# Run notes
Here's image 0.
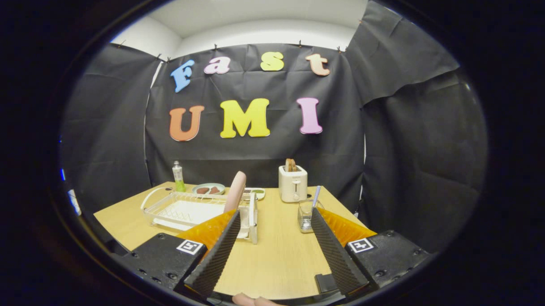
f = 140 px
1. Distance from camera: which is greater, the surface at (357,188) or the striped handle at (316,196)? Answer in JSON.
{"answer": "surface at (357,188)"}
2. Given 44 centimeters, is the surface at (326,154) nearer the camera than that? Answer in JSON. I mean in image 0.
{"answer": false}
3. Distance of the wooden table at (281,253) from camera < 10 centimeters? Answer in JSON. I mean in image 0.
{"answer": false}
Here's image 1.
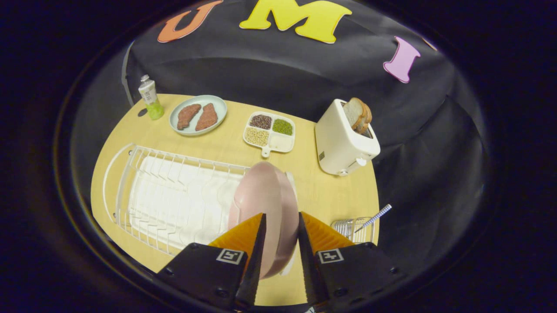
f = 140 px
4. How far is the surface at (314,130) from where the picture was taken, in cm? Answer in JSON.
{"answer_cm": 55.8}
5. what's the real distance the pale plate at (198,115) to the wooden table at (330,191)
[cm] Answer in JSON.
{"answer_cm": 55.9}
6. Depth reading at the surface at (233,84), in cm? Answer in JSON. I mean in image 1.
{"answer_cm": 47.9}
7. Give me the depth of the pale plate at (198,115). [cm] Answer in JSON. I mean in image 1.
{"answer_cm": 42.7}
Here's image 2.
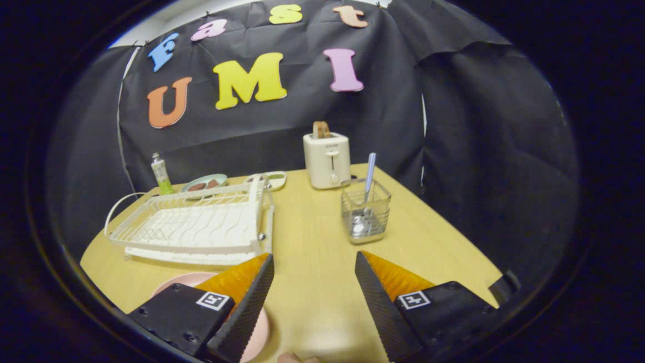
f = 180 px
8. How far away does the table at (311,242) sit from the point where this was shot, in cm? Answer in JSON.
{"answer_cm": 33.6}
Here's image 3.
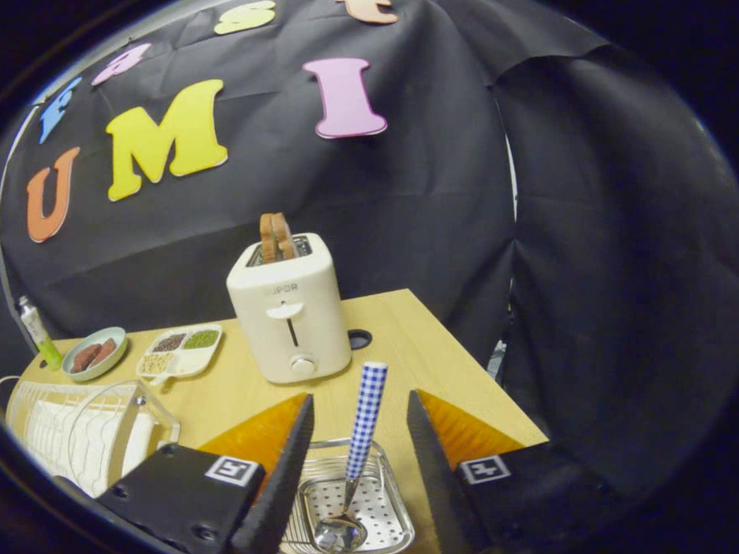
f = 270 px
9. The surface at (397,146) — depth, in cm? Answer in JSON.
{"answer_cm": 56.7}
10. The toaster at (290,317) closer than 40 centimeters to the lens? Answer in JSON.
{"answer": true}
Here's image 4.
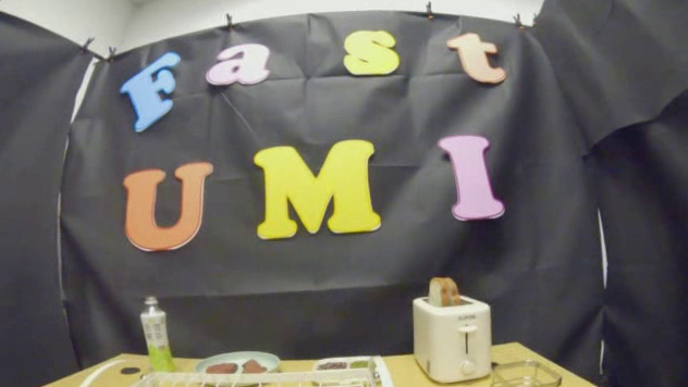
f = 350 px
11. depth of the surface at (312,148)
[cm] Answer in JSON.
{"answer_cm": 105.8}
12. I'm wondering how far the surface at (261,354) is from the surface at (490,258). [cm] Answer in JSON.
{"answer_cm": 71.8}
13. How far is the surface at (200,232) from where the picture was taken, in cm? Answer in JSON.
{"answer_cm": 97.3}
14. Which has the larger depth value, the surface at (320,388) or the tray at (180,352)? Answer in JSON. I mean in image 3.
{"answer": "tray at (180,352)"}
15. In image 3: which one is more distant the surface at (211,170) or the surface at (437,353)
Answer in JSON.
{"answer": "surface at (211,170)"}
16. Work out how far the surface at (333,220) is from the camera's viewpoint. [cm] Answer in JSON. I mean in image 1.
{"answer_cm": 36.7}
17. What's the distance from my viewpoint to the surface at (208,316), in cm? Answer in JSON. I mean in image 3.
{"answer_cm": 57.9}
